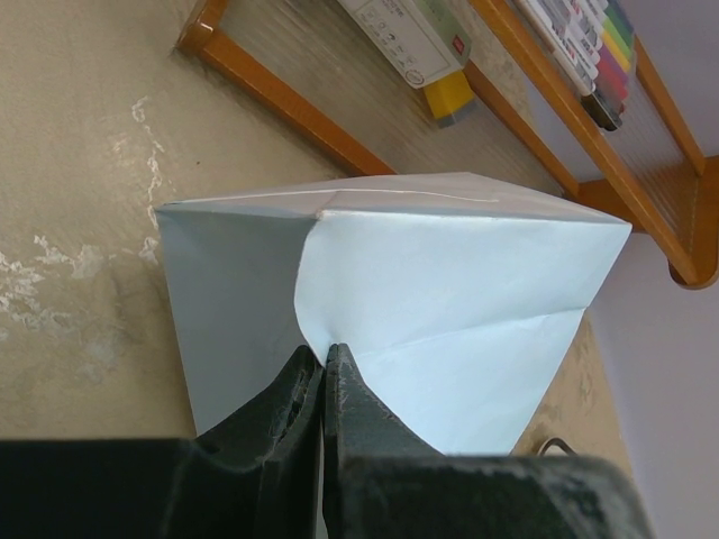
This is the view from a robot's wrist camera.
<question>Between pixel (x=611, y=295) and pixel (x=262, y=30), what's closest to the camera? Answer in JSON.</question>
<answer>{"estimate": "pixel (x=262, y=30)"}</answer>
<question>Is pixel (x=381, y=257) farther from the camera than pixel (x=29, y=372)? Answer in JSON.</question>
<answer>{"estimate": false}</answer>
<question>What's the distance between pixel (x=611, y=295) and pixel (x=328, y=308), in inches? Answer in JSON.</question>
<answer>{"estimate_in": 24.3}</answer>
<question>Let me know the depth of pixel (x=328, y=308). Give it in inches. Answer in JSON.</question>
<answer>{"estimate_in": 5.9}</answer>
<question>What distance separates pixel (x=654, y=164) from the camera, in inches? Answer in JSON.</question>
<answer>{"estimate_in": 17.6}</answer>
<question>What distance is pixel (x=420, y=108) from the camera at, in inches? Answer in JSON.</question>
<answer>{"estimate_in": 17.8}</answer>
